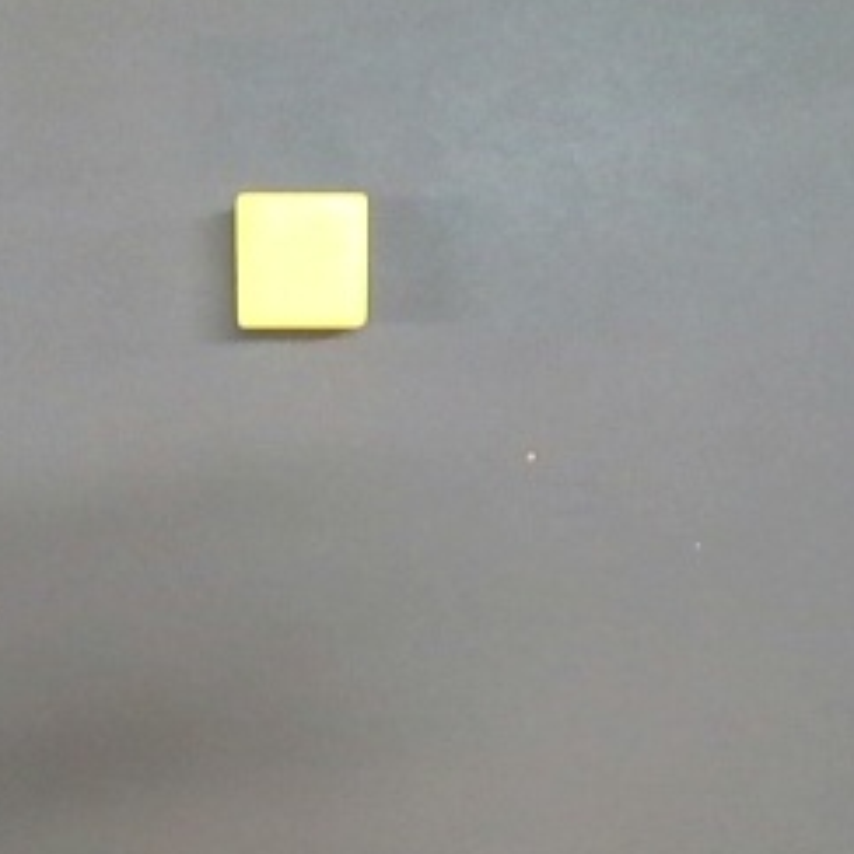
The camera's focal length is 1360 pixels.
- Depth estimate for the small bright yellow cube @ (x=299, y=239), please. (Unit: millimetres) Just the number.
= 510
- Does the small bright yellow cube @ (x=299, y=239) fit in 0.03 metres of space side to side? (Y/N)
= N
